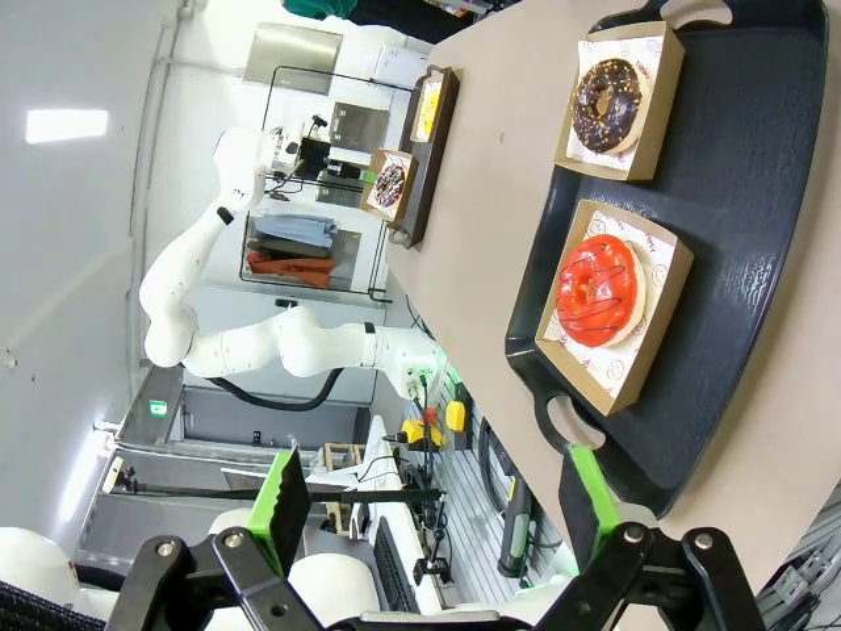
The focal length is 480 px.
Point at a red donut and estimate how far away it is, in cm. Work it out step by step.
Pixel: (598, 293)
Opposite edges: (586, 346), (609, 235)
Apparent size = sqrt((609 - 586)**2 + (346 - 235)**2) = 113 px
Physical size ~ 9.1 cm
Depth = focal length * physical size / apparent size = 480 * 9.1 / 113 = 38.7 cm
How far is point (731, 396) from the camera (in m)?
0.26
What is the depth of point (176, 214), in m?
4.08
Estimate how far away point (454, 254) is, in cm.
78.6
